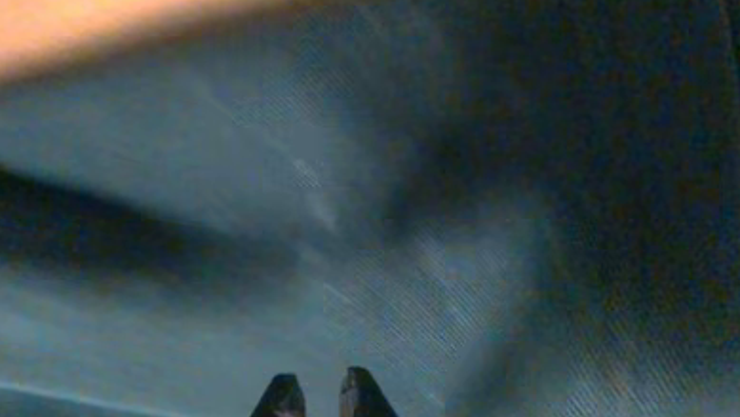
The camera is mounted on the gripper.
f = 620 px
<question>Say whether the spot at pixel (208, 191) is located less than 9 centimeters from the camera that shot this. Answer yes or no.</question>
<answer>No</answer>
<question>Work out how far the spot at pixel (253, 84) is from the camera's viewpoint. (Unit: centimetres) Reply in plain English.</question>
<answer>It's roughly 13.3 centimeters from the lens.</answer>
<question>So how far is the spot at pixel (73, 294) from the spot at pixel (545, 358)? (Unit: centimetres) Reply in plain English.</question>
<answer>approx 12.6 centimeters</answer>
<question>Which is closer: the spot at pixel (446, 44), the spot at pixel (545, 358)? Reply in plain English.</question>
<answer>The spot at pixel (446, 44) is closer.</answer>
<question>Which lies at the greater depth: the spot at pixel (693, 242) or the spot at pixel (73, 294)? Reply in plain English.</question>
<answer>The spot at pixel (73, 294), I'd say.</answer>
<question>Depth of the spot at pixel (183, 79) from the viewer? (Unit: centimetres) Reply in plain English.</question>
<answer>About 13.8 centimeters.</answer>
